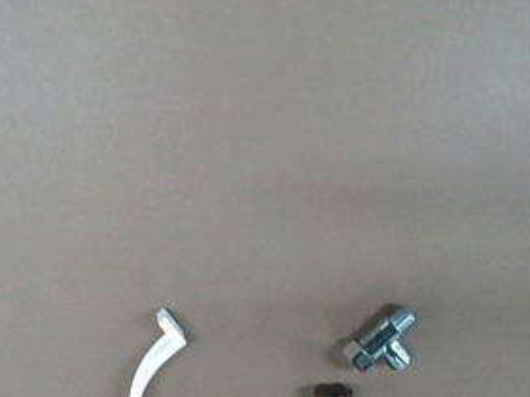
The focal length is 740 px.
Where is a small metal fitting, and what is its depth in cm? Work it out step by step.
Location: (375, 345)
Endpoints: (358, 369), (411, 326)
Apparent size = √((411 − 358)² + (369 − 326)²) = 68 px
Actual size ≈ 5.1 cm
Distance = focal length × actual size / apparent size = 740 × 5.1 / 68 = 55.5 cm
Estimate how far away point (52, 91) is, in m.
0.53
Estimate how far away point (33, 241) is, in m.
0.54
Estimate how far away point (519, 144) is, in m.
0.55
